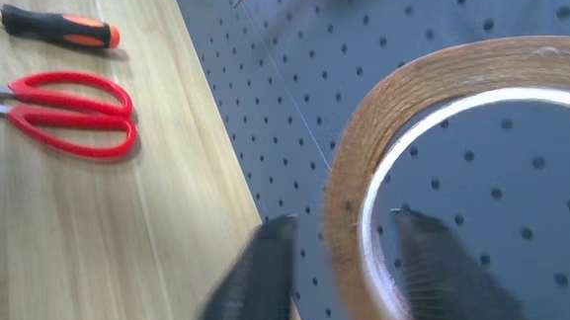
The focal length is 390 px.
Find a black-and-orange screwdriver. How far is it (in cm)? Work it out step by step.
Pixel: (59, 26)
Edge pixels: (56, 44), (62, 14)
Size in pixels = √((62 − 56)² + (44 − 14)²) = 31 px
True size ≈ 2.5 cm
Depth = focal length × true size / size in pixels = 390 × 2.5 / 31 = 31.5 cm
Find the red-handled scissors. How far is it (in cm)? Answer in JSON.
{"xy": [69, 113], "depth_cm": 28.4}
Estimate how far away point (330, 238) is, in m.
0.109
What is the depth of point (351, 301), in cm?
10.4
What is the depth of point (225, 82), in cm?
39.7
